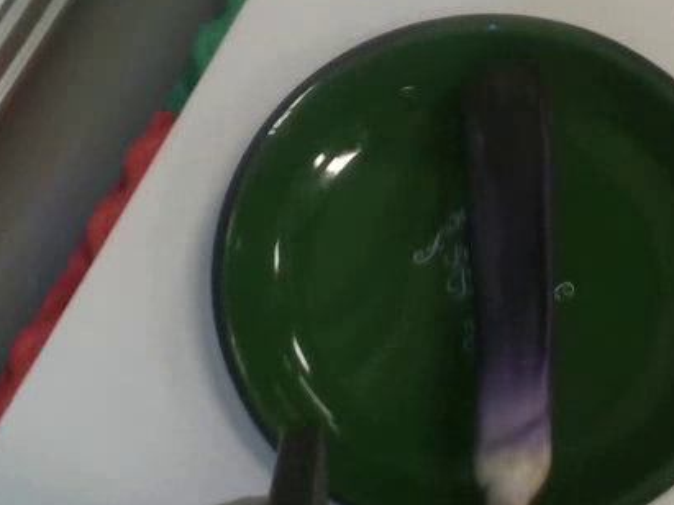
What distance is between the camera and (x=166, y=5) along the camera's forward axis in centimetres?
62.8

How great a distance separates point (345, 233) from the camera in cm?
43.5

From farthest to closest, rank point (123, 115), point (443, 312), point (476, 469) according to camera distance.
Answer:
point (123, 115) > point (443, 312) > point (476, 469)

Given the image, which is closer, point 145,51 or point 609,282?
point 609,282

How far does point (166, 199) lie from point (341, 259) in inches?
3.43

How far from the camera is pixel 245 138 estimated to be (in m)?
0.459

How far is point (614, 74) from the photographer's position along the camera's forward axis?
42.5 cm

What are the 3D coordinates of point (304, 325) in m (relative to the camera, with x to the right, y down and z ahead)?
(-0.014, 0.031, 0.422)

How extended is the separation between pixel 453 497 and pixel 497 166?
0.137 metres

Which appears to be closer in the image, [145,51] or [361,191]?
[361,191]

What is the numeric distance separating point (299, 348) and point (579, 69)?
0.560 feet

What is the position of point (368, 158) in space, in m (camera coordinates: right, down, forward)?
(0.014, -0.042, 0.444)

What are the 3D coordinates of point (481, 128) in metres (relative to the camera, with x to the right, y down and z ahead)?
(0.061, -0.053, 0.421)

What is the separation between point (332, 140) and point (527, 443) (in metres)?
0.158

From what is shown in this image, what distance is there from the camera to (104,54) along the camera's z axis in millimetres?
606

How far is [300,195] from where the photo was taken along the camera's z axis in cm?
43.5

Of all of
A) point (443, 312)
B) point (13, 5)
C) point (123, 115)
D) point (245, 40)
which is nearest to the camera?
point (443, 312)

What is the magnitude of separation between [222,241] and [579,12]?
0.201m

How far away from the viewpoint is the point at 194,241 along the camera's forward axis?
1.460 feet

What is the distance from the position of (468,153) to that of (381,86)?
50 millimetres

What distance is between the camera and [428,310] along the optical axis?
42.2cm

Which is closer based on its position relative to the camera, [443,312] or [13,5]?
[443,312]

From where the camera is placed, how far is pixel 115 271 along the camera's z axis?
1.457ft
